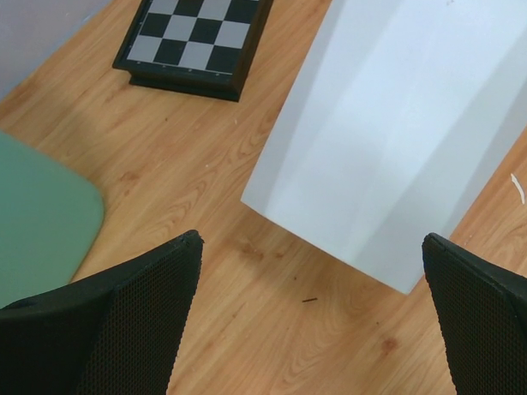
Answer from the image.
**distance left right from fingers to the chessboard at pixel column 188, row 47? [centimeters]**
Left 15.5cm.

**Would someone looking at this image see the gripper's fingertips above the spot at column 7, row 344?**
Yes.

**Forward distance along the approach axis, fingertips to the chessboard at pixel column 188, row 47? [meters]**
0.337m.

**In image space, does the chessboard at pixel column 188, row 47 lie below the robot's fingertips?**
No.

